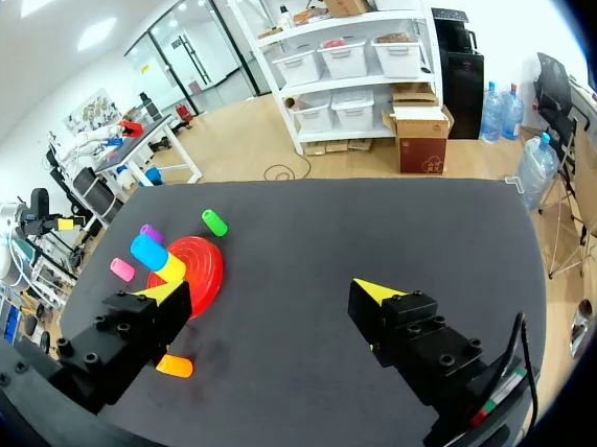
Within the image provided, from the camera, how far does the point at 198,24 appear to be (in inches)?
100.94

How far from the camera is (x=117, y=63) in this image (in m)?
2.523

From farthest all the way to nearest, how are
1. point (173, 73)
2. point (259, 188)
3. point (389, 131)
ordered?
point (173, 73) > point (389, 131) > point (259, 188)

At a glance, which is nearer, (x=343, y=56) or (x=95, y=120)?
(x=343, y=56)

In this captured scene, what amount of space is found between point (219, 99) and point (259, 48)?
10.444ft

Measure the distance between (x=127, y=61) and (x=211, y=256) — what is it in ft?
18.342

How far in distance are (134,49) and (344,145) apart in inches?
194.94

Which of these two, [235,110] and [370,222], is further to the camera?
[235,110]

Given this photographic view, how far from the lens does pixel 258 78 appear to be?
10.827 ft

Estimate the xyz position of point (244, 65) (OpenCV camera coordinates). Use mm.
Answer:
(-914, -2823, 3122)

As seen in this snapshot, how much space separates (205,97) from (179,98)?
678 mm

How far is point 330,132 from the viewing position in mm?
1634

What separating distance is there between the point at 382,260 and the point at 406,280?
46mm

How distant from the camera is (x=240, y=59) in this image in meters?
3.054

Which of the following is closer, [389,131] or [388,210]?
[388,210]

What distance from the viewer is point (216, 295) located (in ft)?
1.092

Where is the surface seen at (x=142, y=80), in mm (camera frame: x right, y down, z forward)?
(-3426, -3162, 3237)

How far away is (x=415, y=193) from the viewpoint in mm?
336

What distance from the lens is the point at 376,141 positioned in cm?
165.5

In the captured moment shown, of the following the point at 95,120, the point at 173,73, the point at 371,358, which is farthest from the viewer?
the point at 173,73

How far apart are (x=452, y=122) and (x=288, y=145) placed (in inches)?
57.18

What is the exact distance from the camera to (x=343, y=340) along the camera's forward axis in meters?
0.242

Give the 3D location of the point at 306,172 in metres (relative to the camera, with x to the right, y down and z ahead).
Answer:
(0.067, -0.390, 1.677)
